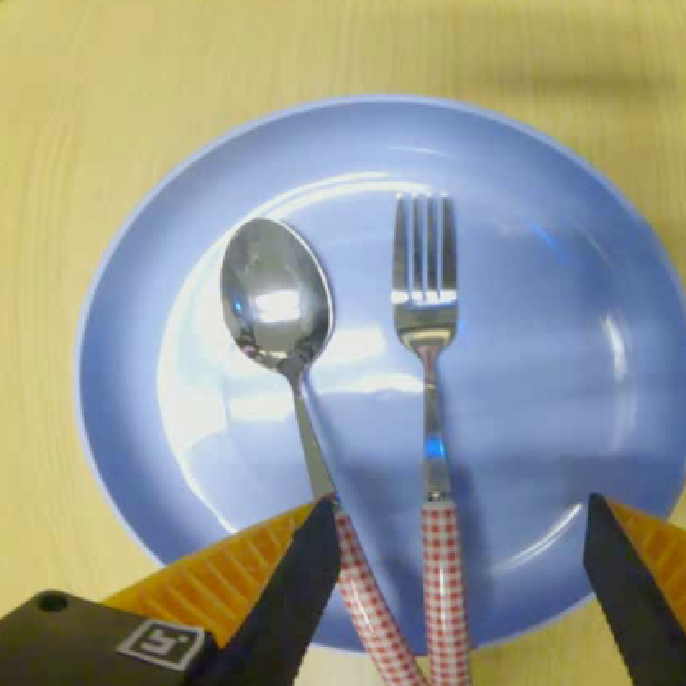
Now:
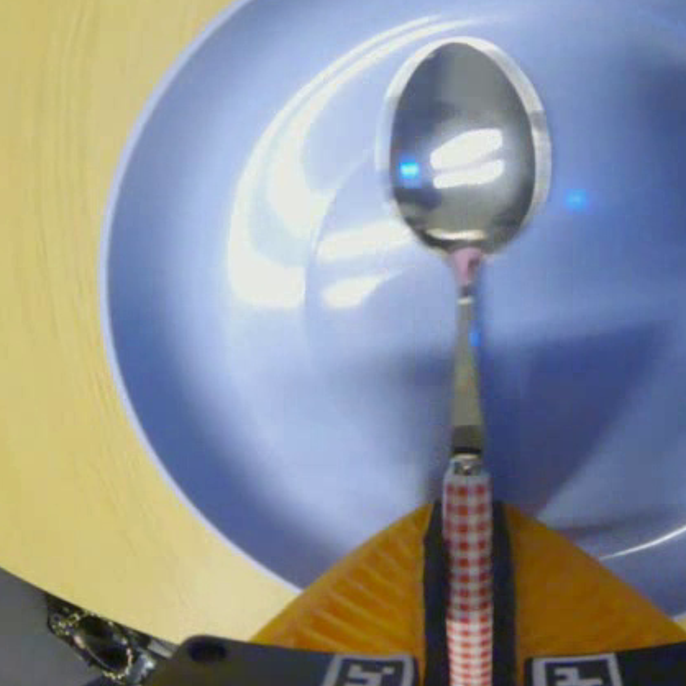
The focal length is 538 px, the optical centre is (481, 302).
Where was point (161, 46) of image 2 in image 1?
[132, 181]
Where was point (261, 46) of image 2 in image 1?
[214, 201]
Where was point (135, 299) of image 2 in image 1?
[109, 379]
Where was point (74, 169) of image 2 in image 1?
[53, 270]
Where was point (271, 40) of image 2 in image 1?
[221, 196]
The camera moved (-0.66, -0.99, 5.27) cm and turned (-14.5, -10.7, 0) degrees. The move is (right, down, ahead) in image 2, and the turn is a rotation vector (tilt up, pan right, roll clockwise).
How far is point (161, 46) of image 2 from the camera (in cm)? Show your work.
Same point in image 1: (132, 181)
Lens distortion: too large to triangulate
Depth by eye ≈ 12.4 cm
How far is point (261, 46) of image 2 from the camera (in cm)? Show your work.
Same point in image 1: (214, 201)
Lens distortion: too large to triangulate
Depth by eye ≈ 10.5 cm
